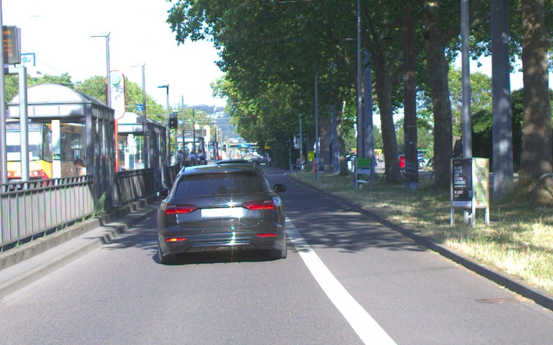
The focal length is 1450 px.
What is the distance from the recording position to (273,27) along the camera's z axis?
63565 millimetres

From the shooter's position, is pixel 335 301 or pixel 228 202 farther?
pixel 228 202

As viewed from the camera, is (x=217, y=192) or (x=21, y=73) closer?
(x=217, y=192)

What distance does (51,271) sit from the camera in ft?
64.2

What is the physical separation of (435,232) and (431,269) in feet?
18.1

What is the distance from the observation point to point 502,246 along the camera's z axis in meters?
20.9

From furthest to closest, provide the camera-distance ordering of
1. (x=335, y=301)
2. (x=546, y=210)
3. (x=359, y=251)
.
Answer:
(x=546, y=210) > (x=359, y=251) > (x=335, y=301)

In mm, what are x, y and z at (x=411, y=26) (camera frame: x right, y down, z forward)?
(5342, -5748, 57787)

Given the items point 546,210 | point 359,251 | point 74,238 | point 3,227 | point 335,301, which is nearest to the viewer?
point 335,301

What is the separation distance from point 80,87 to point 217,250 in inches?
515

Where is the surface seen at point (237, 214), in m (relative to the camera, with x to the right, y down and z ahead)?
(-0.55, 0.58, 20.12)

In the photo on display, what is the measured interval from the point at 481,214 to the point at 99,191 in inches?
345

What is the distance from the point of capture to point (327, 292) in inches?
650

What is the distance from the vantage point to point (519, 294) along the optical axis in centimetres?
1569

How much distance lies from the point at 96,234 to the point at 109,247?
7.69 ft

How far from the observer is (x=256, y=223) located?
19.9 m

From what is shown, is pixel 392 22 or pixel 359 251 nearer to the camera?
pixel 359 251

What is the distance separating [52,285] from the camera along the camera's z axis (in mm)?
18354

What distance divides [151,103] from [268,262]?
3116 cm

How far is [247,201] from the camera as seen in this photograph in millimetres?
19821

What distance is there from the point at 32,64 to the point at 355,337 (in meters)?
12.6

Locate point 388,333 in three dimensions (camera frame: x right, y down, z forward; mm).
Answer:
(965, 1383, 12545)

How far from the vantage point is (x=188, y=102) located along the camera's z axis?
2949 inches
